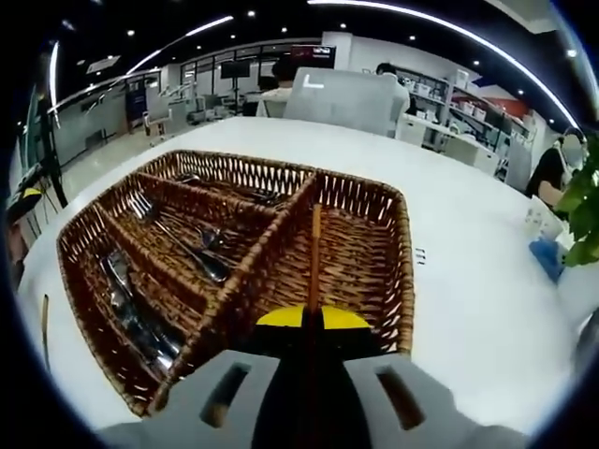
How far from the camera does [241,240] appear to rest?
17.6 centimetres

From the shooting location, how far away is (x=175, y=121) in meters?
3.256

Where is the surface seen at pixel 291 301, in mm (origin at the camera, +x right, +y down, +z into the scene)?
(-13, 61, 137)

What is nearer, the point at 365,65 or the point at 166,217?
the point at 166,217

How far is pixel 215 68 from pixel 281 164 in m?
5.724

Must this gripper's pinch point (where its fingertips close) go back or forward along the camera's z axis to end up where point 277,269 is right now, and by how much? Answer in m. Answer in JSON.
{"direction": "forward", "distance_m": 0.029}

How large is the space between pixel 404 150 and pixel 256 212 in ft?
1.781

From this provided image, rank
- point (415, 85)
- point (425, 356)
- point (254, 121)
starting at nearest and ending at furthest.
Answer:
point (425, 356) < point (254, 121) < point (415, 85)

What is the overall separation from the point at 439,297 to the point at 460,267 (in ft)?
0.206

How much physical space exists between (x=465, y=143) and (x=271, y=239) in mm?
3104

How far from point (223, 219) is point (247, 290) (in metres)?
0.093

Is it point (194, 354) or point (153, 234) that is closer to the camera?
point (194, 354)

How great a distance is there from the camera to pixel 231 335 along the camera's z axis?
10.1 cm

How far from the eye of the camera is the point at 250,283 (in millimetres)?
116

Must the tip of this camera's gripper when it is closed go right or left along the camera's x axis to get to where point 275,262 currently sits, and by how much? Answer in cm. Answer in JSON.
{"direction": "left", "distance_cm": 3.8}

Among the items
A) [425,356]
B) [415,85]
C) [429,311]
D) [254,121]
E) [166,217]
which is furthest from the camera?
[415,85]

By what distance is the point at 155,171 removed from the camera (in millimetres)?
241

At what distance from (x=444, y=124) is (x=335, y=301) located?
14.935ft

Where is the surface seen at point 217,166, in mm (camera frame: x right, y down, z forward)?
(-130, -74, 253)

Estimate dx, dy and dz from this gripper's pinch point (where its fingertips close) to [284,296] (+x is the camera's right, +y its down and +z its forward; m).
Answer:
(-0.030, 0.003, 0.012)

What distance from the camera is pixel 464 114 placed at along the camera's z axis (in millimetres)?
2766

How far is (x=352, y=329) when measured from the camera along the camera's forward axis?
0.083 m

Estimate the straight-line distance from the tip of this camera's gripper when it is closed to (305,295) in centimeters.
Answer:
2.0

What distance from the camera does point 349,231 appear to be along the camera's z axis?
20.4 cm

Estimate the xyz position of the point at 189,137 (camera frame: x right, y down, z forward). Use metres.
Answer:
(-0.382, -0.260, 0.509)

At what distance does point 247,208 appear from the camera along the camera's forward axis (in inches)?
6.32

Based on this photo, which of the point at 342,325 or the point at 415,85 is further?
the point at 415,85
